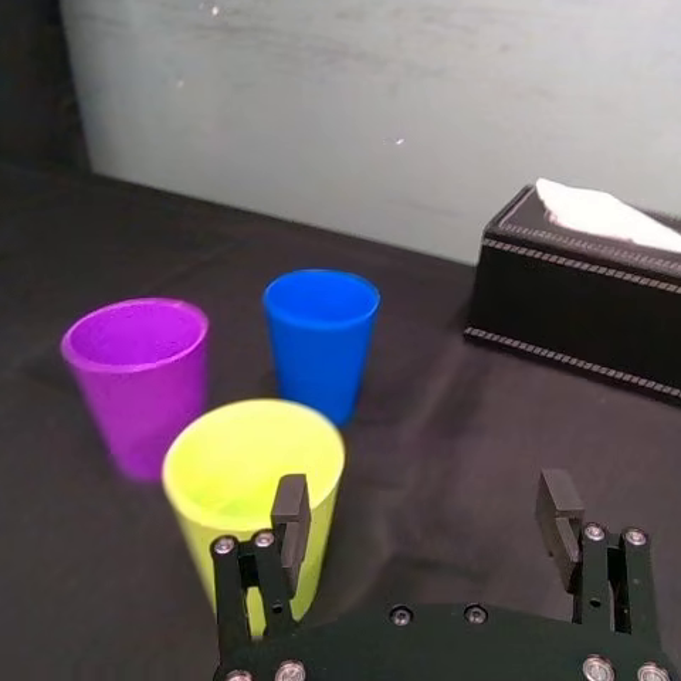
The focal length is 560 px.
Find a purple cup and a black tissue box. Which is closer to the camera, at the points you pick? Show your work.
Purple cup: at (136, 372), depth ≈ 24.1 cm
Black tissue box: at (639, 319), depth ≈ 37.0 cm
Comparison: 24.1 < 37.0
Closer: purple cup
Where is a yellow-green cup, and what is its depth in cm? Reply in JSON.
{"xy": [244, 460], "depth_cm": 23.4}
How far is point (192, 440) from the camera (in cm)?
20.9
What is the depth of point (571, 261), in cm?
37.2
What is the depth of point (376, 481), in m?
0.309
